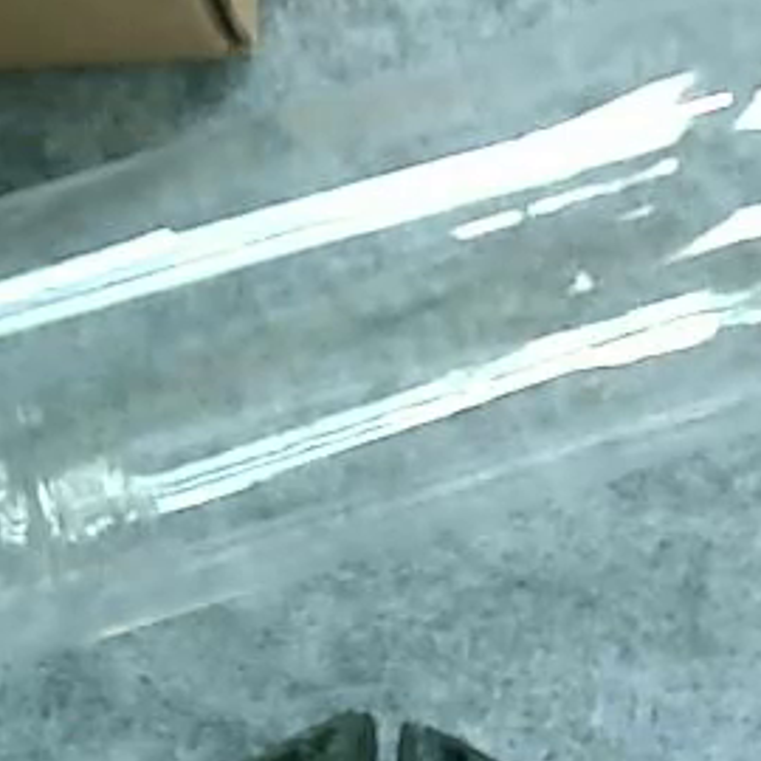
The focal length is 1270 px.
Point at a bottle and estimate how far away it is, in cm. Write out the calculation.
Location: (147, 384)
Edge pixels: (406, 79), (535, 487)
Size in the image = √((535 − 406)² + (487 − 79)²) = 428 px
Actual size ≈ 5.0 cm
Depth = focal length × actual size ÷ size in the image = 1270 × 5.0 ÷ 428 = 14.8 cm
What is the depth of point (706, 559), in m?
0.138
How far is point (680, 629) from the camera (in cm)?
13.7
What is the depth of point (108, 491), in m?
0.141
